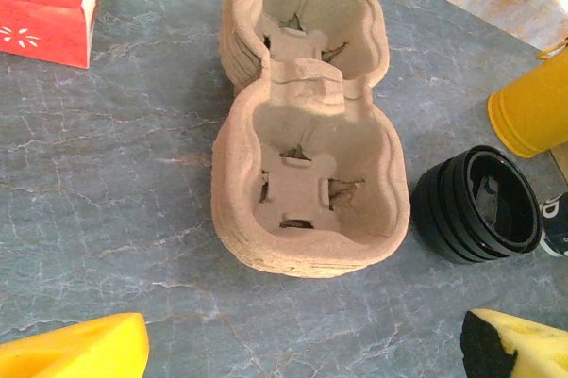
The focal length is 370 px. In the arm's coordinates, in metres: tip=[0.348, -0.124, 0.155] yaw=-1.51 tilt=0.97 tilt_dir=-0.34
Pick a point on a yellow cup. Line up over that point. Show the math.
Yellow cup: at (547, 103)
Going straight down, the gripper lands at: (179, 344)
Offset right in the picture ≈ 0.337 m
Offset up in the picture ≈ 0.237 m
Picture right, in the arm's axes = (cos(yaw), sin(yaw)) = (cos(-1.51), sin(-1.51)) = (0.061, -0.998)
Picture up, in the arm's axes = (-sin(yaw), cos(yaw)) = (0.998, 0.061)
Move = offset right × picture right + offset up × picture up = 0.337 × (0.061, -0.998) + 0.237 × (0.998, 0.061) = (0.257, -0.322) m
New position = tip + move = (0.348, -0.124) + (0.257, -0.322) = (0.605, -0.446) m
Distance to move = √(0.257² + (-0.322)²) = 0.412 m
Lined up already (within 0.02 m)? 0.412 ≥ 0.02, so no
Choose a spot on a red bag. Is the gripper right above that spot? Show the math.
Red bag: at (47, 8)
Going straight down, the gripper lands at: (179, 344)
Offset right in the picture ≈ -0.097 m
Offset up in the picture ≈ 0.157 m
Picture right, in the arm's axes = (cos(yaw), sin(yaw)) = (cos(-1.51), sin(-1.51)) = (0.061, -0.998)
Picture up, in the arm's axes = (-sin(yaw), cos(yaw)) = (0.998, 0.061)
Move = offset right × picture right + offset up × picture up = -0.097 × (0.061, -0.998) + 0.157 × (0.998, 0.061) = (0.151, 0.106) m
New position = tip + move = (0.348, -0.124) + (0.151, 0.106) = (0.499, -0.018) m
Distance to move = √(0.151² + 0.106²) = 0.184 m
Lined up (within 0.02 m)? 0.184 ≥ 0.02, so no
